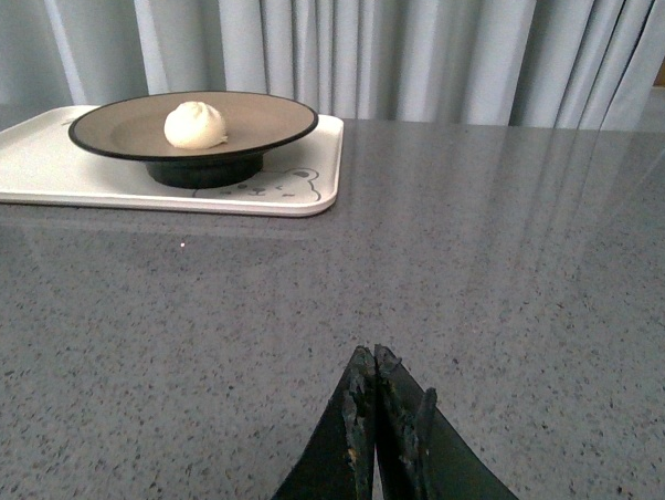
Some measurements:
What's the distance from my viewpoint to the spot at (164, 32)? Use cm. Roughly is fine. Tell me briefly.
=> Maybe 58 centimeters.
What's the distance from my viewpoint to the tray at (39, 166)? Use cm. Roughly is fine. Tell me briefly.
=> Maybe 45 centimeters.
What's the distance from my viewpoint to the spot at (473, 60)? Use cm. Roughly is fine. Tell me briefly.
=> Maybe 61 centimeters.
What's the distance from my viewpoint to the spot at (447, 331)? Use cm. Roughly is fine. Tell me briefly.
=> Maybe 25 centimeters.
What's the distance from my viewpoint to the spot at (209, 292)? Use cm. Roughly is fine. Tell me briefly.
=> Maybe 28 centimeters.
